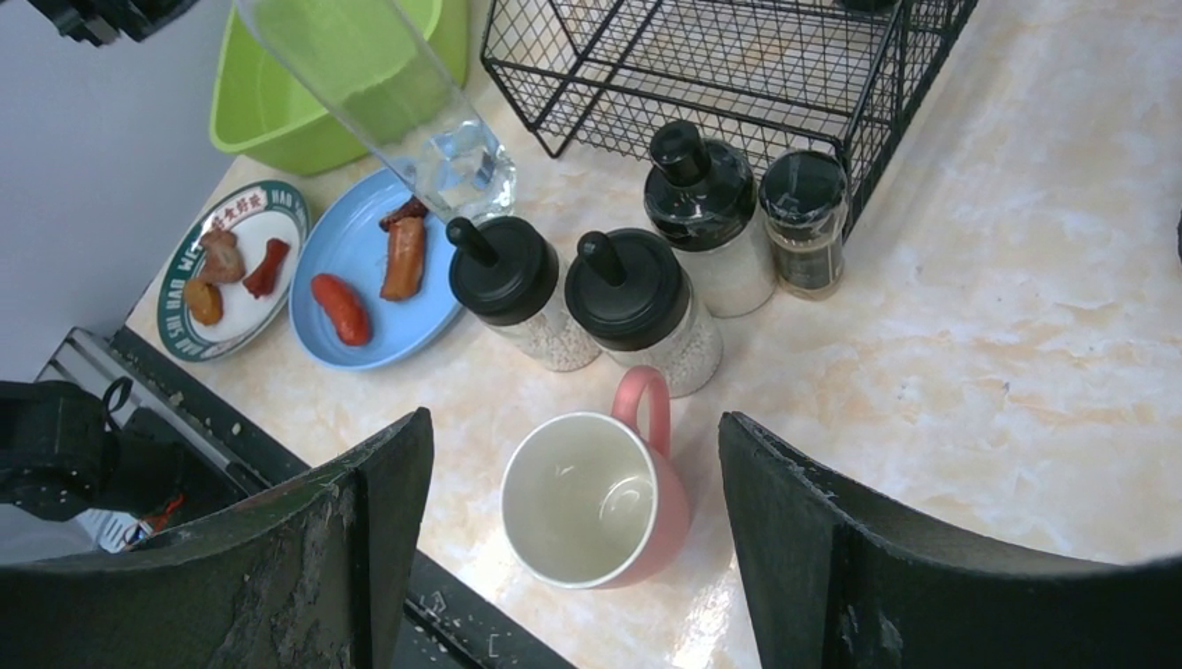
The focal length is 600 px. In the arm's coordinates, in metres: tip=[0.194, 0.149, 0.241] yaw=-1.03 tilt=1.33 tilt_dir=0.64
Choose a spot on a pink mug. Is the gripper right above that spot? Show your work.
Pink mug: at (593, 494)
Where the gripper would land: (735, 535)
Error right in the picture ≈ -0.078 m
Error up in the picture ≈ 0.024 m
Picture right, in the arm's axes = (cos(yaw), sin(yaw)) = (cos(-1.03), sin(-1.03)) = (0.515, -0.857)
Picture up, in the arm's axes = (-sin(yaw), cos(yaw)) = (0.857, 0.515)
Move = error right × picture right + error up × picture up = -0.078 × (0.515, -0.857) + 0.024 × (0.857, 0.515) = (-0.020, 0.079) m
New position = tip + move = (0.194, 0.149) + (-0.020, 0.079) = (0.174, 0.228) m
Length of the move = √((-0.020)² + 0.079²) = 0.081 m
Lined up (within 0.02 m)? 0.081 ≥ 0.02, so no
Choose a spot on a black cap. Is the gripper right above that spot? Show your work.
Black cap: at (626, 279)
Where the gripper would land: (735, 535)
Error right in the picture ≈ -0.024 m
Error up in the picture ≈ 0.112 m
Picture right, in the arm's axes = (cos(yaw), sin(yaw)) = (cos(-1.03), sin(-1.03)) = (0.515, -0.857)
Picture up, in the arm's axes = (-sin(yaw), cos(yaw)) = (0.857, 0.515)
Move = error right × picture right + error up × picture up = -0.024 × (0.515, -0.857) + 0.112 × (0.857, 0.515) = (0.084, 0.078) m
New position = tip + move = (0.194, 0.149) + (0.084, 0.078) = (0.278, 0.227) m
Length of the move = √(0.084² + 0.078²) = 0.115 m
Lined up (within 0.02 m)? 0.115 ≥ 0.02, so no
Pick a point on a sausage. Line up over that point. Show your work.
Sausage: at (338, 300)
Where the gripper would land: (735, 535)
Error right in the picture ≈ -0.306 m
Error up in the picture ≈ 0.200 m
Picture right, in the arm's axes = (cos(yaw), sin(yaw)) = (cos(-1.03), sin(-1.03)) = (0.515, -0.857)
Picture up, in the arm's axes = (-sin(yaw), cos(yaw)) = (0.857, 0.515)
Move = error right × picture right + error up × picture up = -0.306 × (0.515, -0.857) + 0.200 × (0.857, 0.515) = (0.014, 0.365) m
New position = tip + move = (0.194, 0.149) + (0.014, 0.365) = (0.208, 0.514) m
Length of the move = √(0.014² + 0.365²) = 0.365 m
Already lined up (within 0.02 m)? 0.365 ≥ 0.02, so no
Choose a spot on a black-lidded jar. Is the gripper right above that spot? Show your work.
Black-lidded jar: at (806, 184)
Where the gripper would land: (735, 535)
Error right in the picture ≈ 0.068 m
Error up in the picture ≈ 0.150 m
Picture right, in the arm's axes = (cos(yaw), sin(yaw)) = (cos(-1.03), sin(-1.03)) = (0.515, -0.857)
Picture up, in the arm's axes = (-sin(yaw), cos(yaw)) = (0.857, 0.515)
Move = error right × picture right + error up × picture up = 0.068 × (0.515, -0.857) + 0.150 × (0.857, 0.515) = (0.164, 0.019) m
New position = tip + move = (0.194, 0.149) + (0.164, 0.019) = (0.358, 0.168) m
Length of the move = √(0.164² + 0.019²) = 0.165 m
Lined up (within 0.02 m)? 0.165 ≥ 0.02, so no
